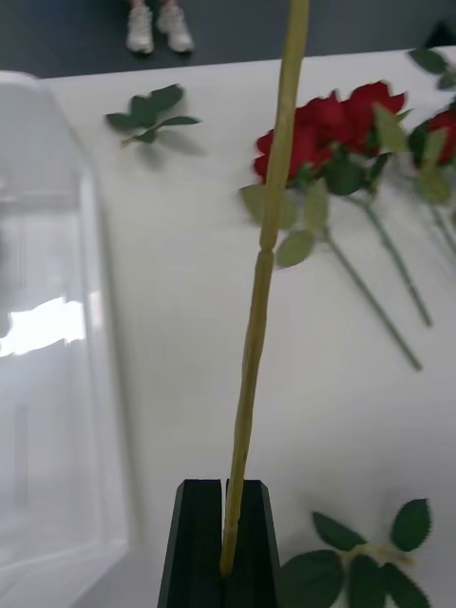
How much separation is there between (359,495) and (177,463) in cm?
16.1

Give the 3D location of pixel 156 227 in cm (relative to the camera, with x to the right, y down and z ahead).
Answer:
(-7.4, -8.1, 39.4)

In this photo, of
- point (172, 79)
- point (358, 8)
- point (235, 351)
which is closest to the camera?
point (235, 351)

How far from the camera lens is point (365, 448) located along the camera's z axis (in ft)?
1.11

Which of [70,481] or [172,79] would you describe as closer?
[70,481]

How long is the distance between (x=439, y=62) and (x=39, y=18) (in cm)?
169.5

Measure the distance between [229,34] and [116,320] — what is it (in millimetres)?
2037

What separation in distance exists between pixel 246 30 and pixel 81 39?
833mm

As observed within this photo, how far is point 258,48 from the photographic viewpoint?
1854 mm

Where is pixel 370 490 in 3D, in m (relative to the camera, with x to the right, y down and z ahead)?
(0.127, 0.164, 0.324)

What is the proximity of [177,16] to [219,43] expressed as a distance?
0.783ft

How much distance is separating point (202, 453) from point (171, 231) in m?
0.22

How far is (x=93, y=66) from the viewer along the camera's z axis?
1.53m

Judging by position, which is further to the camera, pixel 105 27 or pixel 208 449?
pixel 105 27

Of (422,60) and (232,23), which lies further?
(232,23)

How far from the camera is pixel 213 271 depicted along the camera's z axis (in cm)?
38.6

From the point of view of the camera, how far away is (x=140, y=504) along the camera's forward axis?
0.931 feet

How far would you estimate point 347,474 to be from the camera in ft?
1.07

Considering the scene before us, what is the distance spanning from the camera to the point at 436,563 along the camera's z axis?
310 millimetres

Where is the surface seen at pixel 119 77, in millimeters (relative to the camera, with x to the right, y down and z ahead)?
(-140, -298, 484)

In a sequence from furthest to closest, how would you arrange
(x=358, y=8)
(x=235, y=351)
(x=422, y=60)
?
(x=358, y=8) → (x=422, y=60) → (x=235, y=351)

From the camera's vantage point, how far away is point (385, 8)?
2360 mm

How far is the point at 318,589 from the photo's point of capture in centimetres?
27.5
